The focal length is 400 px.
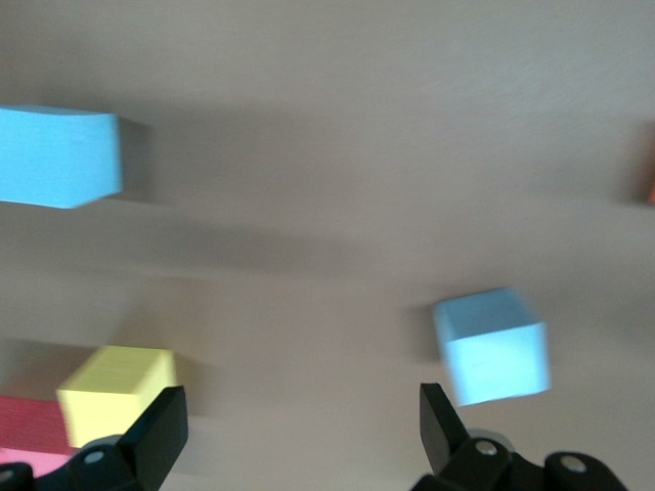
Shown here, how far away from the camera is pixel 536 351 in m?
0.282

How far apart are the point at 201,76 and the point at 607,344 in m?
0.396

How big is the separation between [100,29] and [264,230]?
18.3cm

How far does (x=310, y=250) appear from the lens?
1.064 feet

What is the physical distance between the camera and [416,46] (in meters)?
0.269

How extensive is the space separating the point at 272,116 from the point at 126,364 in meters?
0.242

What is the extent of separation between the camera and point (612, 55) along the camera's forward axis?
26.4 centimetres

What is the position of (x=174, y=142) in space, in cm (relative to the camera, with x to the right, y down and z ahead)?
(-11.8, -7.9, 29.9)

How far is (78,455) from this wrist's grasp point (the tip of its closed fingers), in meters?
0.082

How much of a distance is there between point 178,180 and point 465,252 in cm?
23.4

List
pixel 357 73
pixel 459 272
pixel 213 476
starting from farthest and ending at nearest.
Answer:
pixel 213 476
pixel 459 272
pixel 357 73

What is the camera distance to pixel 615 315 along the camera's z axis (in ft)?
1.082

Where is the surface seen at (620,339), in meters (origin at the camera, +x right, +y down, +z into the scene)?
(0.250, 0.079, 0.337)

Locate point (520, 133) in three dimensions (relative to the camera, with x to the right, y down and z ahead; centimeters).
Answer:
(13.7, -8.2, 28.4)

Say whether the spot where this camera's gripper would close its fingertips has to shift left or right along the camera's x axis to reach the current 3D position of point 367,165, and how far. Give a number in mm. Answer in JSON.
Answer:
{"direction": "right", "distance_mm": 39}

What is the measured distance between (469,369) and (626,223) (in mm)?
167

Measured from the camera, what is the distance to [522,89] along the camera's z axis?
0.900 feet

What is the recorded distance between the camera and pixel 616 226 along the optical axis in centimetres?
30.4

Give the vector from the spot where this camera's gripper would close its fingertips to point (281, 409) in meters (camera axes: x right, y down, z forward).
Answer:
(-0.036, 0.098, 0.219)

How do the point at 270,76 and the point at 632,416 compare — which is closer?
the point at 270,76

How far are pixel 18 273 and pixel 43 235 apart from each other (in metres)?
0.047

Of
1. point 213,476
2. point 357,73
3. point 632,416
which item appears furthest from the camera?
point 213,476

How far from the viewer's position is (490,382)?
0.293 meters

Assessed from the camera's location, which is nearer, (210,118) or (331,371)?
(210,118)

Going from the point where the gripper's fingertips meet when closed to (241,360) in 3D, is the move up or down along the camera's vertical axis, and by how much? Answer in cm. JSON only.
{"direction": "down", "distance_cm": 4.5}

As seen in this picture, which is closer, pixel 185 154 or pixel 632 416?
pixel 185 154

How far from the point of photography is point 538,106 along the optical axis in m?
0.277
